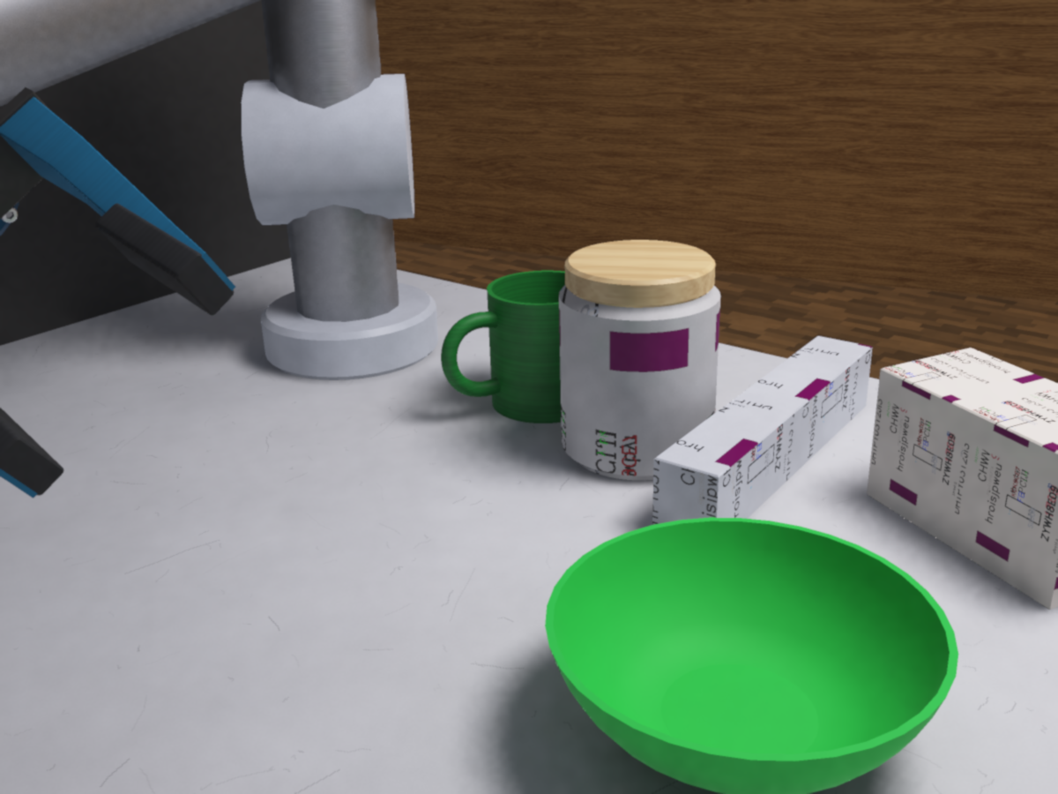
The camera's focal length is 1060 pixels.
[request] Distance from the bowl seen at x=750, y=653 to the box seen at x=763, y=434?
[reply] 141 millimeters
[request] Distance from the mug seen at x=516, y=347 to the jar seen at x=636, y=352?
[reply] 114 millimeters
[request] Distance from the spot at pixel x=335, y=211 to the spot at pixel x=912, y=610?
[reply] 466 millimeters
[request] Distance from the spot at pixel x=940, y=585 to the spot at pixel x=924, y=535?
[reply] 45 millimeters
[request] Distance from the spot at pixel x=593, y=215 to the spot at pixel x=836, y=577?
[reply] 2866 millimeters
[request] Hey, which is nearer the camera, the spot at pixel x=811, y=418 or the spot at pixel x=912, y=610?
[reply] the spot at pixel x=912, y=610
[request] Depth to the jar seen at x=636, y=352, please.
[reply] 560 millimeters
